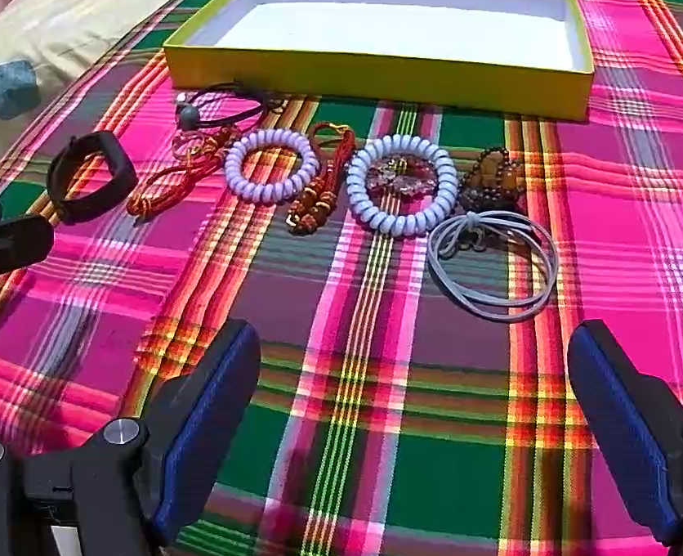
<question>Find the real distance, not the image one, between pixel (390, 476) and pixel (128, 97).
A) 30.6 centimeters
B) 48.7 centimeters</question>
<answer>A</answer>
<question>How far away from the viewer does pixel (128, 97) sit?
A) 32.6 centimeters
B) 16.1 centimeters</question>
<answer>A</answer>
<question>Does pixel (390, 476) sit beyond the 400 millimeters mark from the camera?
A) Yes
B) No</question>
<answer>B</answer>
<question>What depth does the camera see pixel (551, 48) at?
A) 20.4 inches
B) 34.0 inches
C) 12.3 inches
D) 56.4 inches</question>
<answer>C</answer>
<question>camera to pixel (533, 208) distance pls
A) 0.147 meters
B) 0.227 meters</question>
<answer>B</answer>
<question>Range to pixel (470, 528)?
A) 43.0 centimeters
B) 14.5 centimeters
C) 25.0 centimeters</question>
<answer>B</answer>
